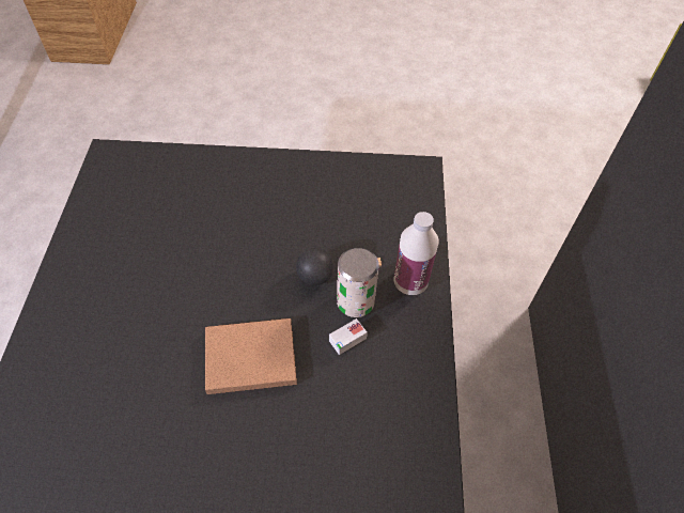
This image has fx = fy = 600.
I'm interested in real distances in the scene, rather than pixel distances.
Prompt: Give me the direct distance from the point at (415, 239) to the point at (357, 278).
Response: ~112 mm

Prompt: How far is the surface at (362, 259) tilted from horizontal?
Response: ~0 degrees

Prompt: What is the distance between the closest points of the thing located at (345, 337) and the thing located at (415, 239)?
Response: ~106 mm

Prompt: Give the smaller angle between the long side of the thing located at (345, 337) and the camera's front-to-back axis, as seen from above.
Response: ~55 degrees

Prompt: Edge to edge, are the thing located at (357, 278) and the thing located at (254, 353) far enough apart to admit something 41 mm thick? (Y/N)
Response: Y

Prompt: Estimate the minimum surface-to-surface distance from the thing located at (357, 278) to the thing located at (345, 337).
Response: ~13 mm

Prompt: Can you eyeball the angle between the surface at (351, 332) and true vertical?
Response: ~89 degrees

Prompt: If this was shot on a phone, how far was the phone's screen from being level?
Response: ~35 degrees

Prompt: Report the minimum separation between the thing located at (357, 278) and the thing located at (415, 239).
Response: ~47 mm

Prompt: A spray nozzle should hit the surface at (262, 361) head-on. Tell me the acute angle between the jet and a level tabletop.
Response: ~90 degrees

